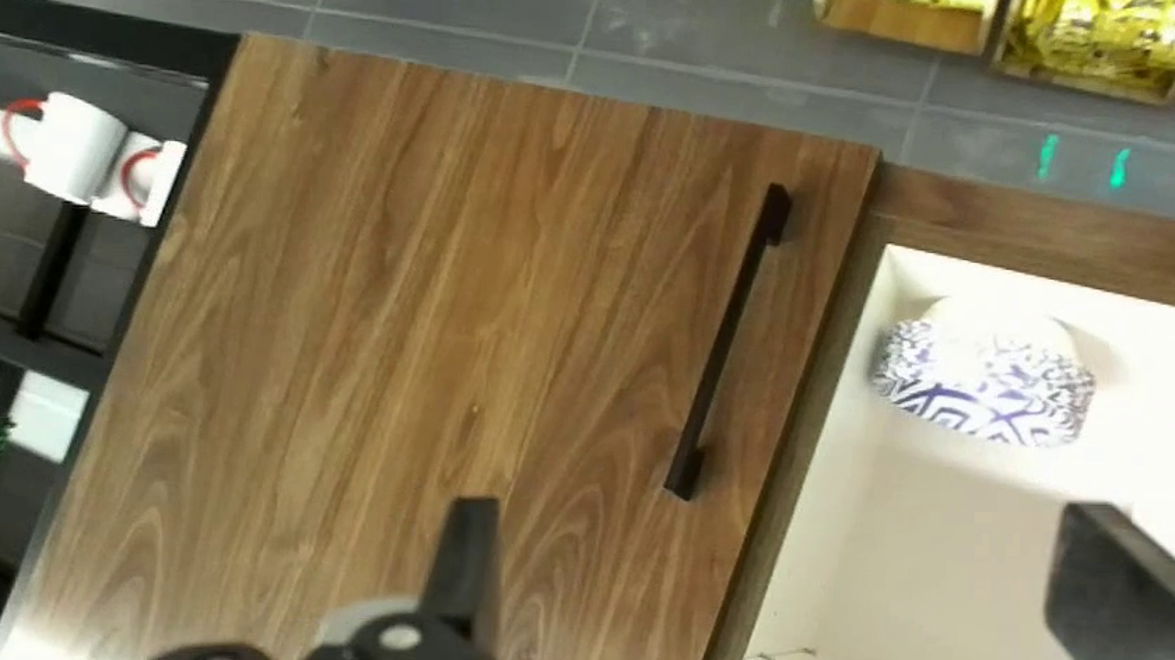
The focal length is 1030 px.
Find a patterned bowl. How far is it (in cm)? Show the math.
Pixel: (984, 378)
Edge pixels: (883, 339), (1090, 402)
Span in the image = sqrt((1090 - 883)**2 + (402 - 339)**2) = 216 px
Real span ~ 13.7 cm
Depth = focal length * real span / span in the image = 1030 * 13.7 / 216 = 65.3 cm
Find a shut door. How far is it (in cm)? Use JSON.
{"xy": [462, 294], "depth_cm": 79.5}
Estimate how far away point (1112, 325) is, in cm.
65.5
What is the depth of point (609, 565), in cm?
71.5
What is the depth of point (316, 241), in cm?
84.8
